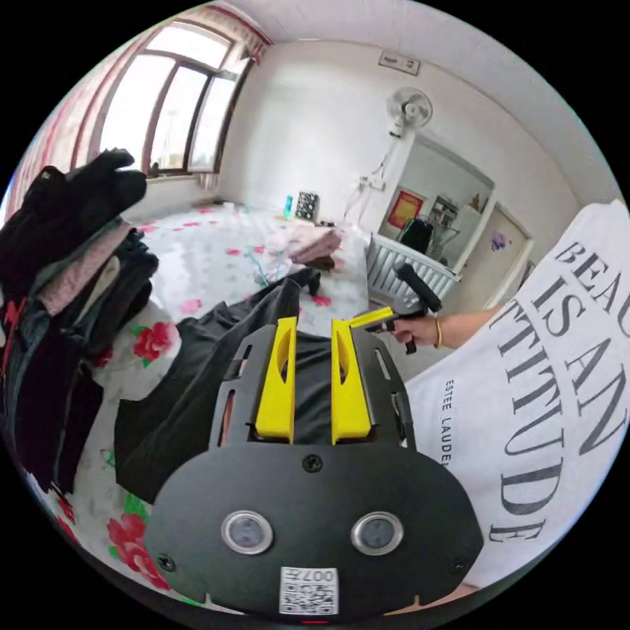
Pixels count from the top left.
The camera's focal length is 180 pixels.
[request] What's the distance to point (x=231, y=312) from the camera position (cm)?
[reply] 53.3cm or so.
